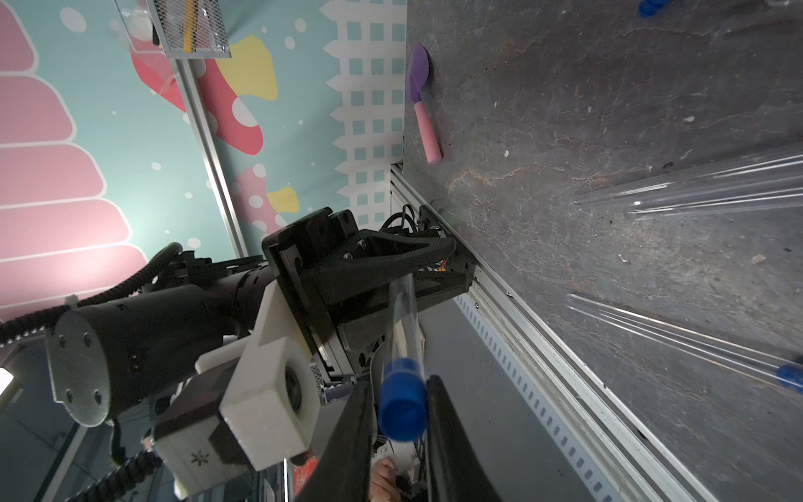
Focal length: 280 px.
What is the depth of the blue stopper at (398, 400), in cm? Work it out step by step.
Physical size: about 1.4 cm
Edges: (379, 400), (425, 400)
Size in the image = 425 - 379 = 46 px
Depth = focal length * physical size / size in the image = 280 * 1.4 / 46 = 8.5 cm
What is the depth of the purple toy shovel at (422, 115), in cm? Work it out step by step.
Physical size: about 20.7 cm
Edges: (413, 47), (429, 163)
Size in the image = sqrt((429 - 413)^2 + (163 - 47)^2) = 117 px
Depth = focal length * physical size / size in the image = 280 * 20.7 / 117 = 49.5 cm
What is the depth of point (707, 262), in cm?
19.0
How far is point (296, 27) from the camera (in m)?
0.56
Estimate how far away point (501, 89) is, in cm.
34.1
